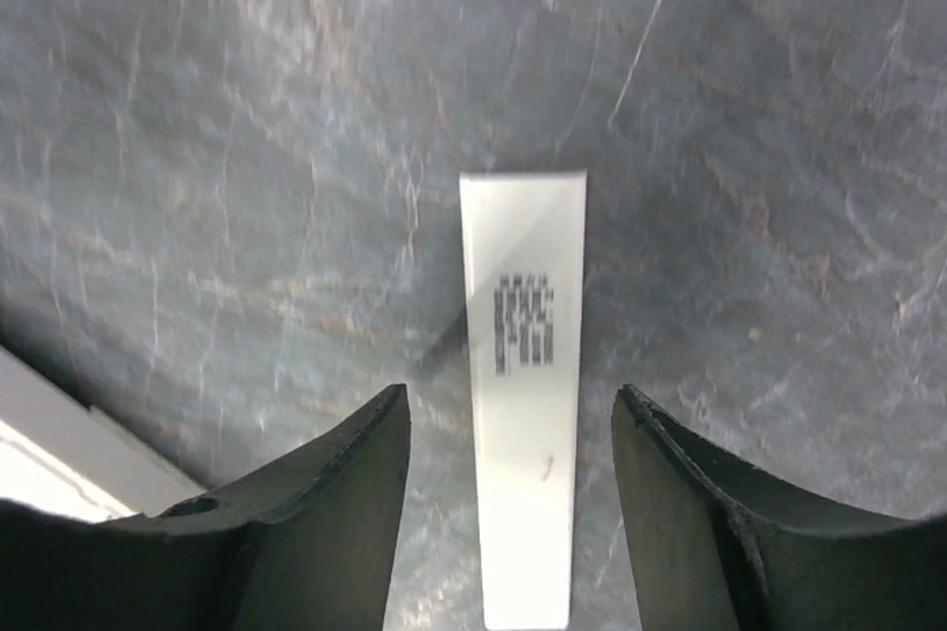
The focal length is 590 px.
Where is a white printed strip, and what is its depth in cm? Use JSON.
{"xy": [522, 210], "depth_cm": 13.8}
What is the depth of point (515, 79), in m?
0.128
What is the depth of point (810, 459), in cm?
17.4
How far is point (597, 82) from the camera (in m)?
0.128
